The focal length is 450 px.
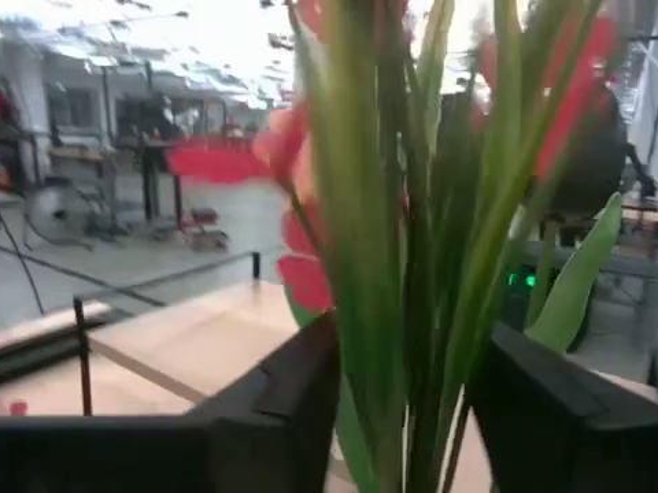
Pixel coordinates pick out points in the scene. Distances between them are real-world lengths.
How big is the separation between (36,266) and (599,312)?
425.4 centimetres

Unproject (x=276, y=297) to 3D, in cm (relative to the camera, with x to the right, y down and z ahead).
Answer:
(-5.4, 5.4, 47.0)

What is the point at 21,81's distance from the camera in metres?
4.436

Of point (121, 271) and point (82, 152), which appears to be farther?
point (82, 152)

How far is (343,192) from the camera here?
3.14 inches

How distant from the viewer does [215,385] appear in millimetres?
305

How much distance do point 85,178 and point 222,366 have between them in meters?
5.010

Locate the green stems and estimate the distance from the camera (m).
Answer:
[407, 274], 0.082 m

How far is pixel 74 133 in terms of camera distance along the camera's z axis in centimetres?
457.8

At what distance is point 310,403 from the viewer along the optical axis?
0.227ft

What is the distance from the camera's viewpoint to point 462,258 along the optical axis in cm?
8.1

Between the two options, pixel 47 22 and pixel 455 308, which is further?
pixel 47 22

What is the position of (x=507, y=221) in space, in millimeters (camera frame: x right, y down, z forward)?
(33, -5, 79)

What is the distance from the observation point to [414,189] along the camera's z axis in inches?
3.13

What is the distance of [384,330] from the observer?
82 mm

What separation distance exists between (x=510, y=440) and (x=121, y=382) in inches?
23.25

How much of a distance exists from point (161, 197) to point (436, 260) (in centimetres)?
511.0
